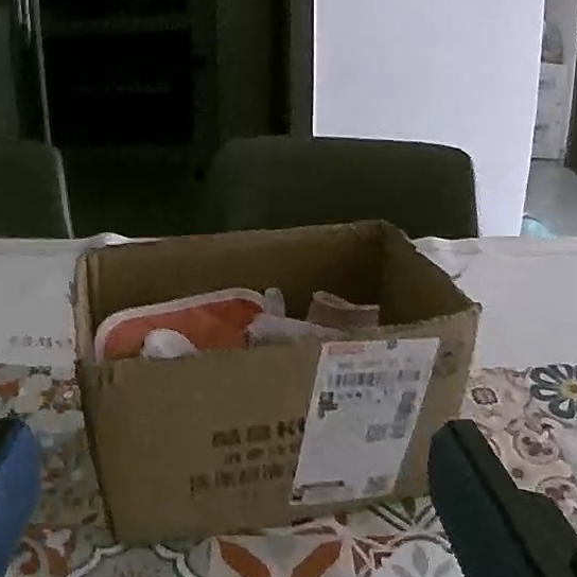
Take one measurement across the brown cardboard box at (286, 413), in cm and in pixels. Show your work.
Actual size ≈ 20.6 cm
Edges: (266, 232), (298, 517)
Apparent size = √((298 − 266)² + (517 − 232)²) = 287 px
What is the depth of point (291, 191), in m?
0.871
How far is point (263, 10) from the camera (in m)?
1.653
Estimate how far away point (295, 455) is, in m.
0.386
